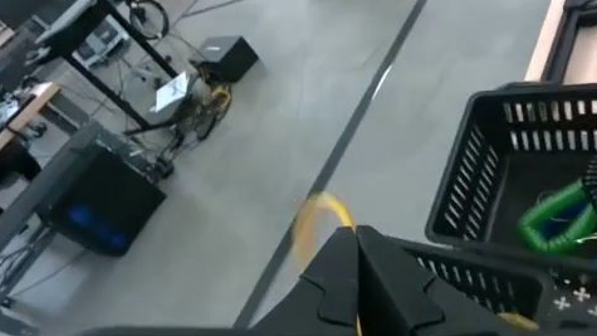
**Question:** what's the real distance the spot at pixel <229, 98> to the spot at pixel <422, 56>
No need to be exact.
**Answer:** 5 feet

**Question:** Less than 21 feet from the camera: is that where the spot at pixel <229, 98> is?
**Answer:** Yes

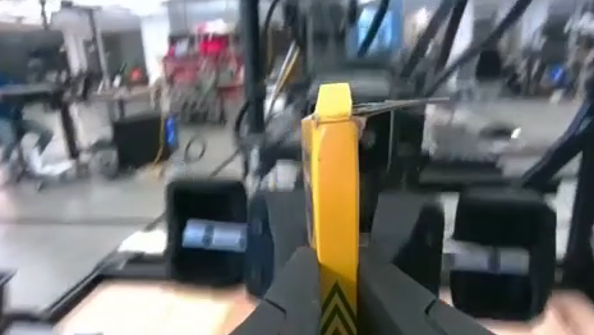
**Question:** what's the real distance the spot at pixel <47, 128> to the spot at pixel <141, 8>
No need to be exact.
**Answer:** 6 feet

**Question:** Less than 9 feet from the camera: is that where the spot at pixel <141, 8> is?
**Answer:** No

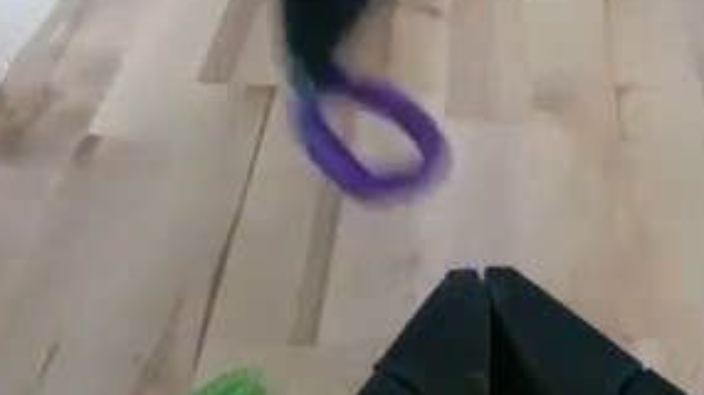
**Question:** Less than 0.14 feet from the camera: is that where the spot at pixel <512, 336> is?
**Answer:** No

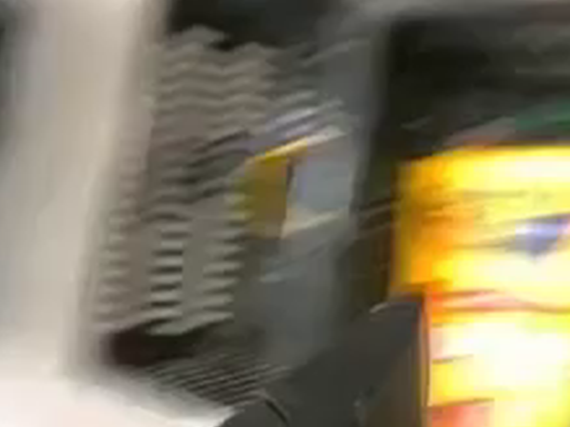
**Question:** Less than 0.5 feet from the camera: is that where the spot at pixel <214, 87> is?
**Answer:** No

